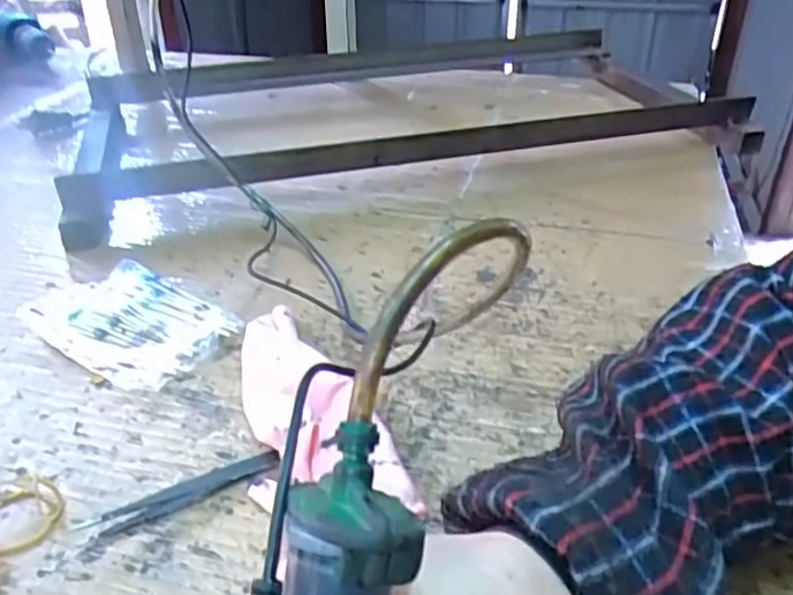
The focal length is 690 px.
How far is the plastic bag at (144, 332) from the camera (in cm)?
43.9
